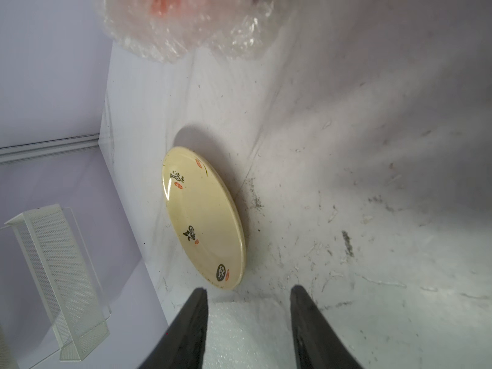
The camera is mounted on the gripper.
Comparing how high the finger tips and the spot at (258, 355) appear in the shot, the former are higher.
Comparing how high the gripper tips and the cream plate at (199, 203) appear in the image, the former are lower.
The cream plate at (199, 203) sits 25.2 centimetres from the camera.
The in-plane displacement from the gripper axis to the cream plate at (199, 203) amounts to 5.9 centimetres left and 4.6 centimetres down.
